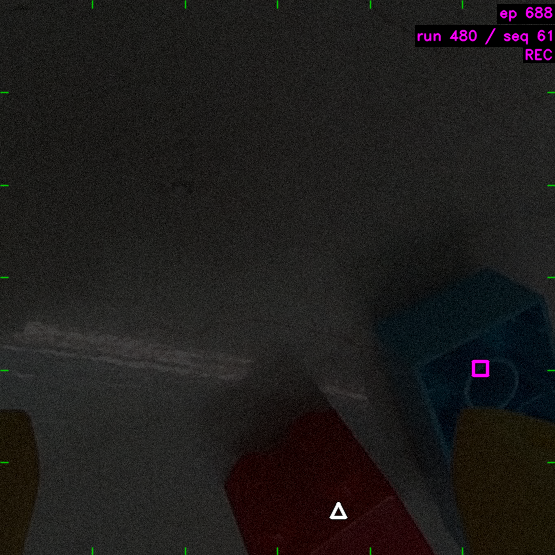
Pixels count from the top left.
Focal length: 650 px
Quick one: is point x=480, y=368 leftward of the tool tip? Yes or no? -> No
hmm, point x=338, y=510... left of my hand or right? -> right
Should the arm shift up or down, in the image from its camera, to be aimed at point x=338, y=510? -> down
